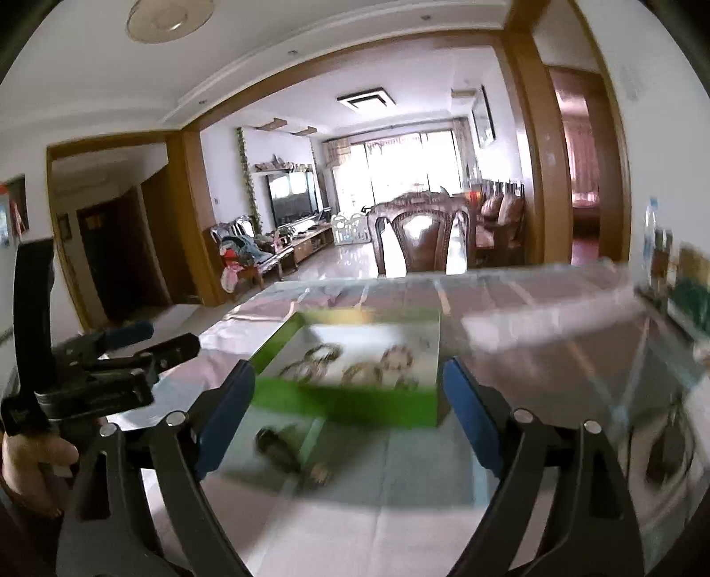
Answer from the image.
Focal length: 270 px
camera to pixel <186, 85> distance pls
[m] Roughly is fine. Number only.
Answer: 1.8
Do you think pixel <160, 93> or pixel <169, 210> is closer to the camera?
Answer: pixel <160, 93>
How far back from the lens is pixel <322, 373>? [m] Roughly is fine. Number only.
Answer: 0.4
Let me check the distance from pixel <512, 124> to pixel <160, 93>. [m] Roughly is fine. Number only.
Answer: 3.6
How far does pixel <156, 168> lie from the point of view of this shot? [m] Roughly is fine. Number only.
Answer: 2.9
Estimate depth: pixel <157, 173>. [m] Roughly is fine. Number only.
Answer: 2.9
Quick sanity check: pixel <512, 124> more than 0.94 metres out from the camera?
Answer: yes
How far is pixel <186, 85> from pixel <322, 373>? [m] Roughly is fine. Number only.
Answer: 3.0
